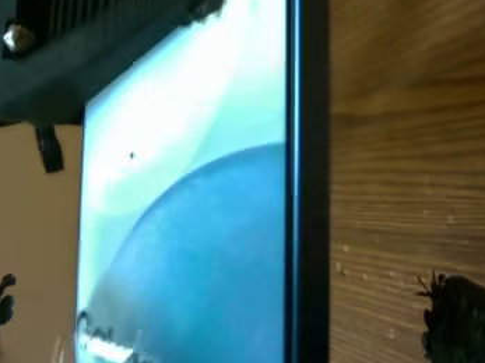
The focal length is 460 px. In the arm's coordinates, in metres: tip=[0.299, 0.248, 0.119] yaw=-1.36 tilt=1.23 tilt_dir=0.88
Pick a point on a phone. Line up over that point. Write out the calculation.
Phone: at (201, 285)
Going straight down, the gripper lands at: (217, 298)
Offset right in the picture: about 0.017 m, after correcting for the viewing angle (in raw pixels, the point is left of the landing spot)
Offset up in the picture: about 0.002 m
Picture right, in the arm's axes = (cos(yaw), sin(yaw)) = (cos(-1.36), sin(-1.36)) = (0.209, -0.978)
Picture up, in the arm's axes = (-sin(yaw), cos(yaw)) = (0.978, 0.209)
Move = offset right * picture right + offset up * picture up = 0.017 * (0.209, -0.978) + 0.002 * (0.978, 0.209) = (0.006, -0.016) m
Goal = tip + move = (0.299, 0.248) + (0.006, -0.016) = (0.305, 0.232) m
Distance to move = sqrt(0.006^2 + (-0.016)^2) = 0.017 m
Already lined up (within 0.02 m)? 0.017 < 0.02, so yes
